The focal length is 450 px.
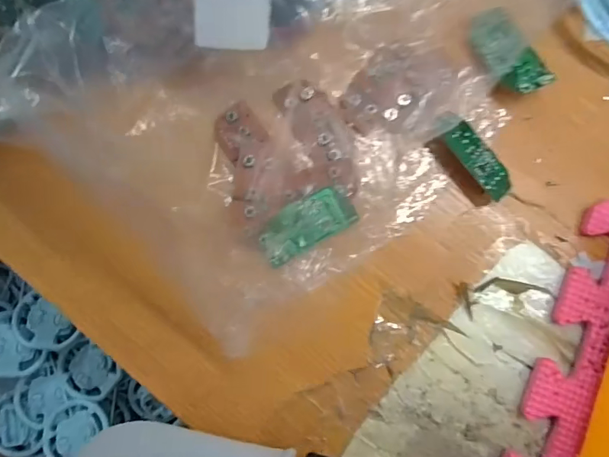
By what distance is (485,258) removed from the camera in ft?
0.897

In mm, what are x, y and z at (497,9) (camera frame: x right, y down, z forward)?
(122, -139, 288)

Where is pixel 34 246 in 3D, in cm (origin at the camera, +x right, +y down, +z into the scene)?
(-16.4, 1.1, 26.8)

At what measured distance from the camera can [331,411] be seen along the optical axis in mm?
263

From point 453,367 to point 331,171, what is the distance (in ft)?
0.445

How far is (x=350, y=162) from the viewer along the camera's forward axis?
0.273m

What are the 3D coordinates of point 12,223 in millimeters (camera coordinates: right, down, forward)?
(-181, -3, 272)

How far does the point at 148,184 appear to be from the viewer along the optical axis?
0.257 m

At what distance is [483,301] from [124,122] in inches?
9.09

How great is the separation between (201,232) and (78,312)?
89 millimetres

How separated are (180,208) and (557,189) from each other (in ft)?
0.750

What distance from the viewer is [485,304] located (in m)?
0.268

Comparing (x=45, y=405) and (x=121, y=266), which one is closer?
(x=121, y=266)

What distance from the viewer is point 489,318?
267 millimetres

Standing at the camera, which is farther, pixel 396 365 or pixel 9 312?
pixel 9 312

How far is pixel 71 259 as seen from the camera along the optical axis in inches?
10.45

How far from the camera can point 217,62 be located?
0.901 feet

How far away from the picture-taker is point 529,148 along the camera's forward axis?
0.279 m

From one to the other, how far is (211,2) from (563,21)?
0.218m

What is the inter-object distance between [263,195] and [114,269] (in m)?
0.100
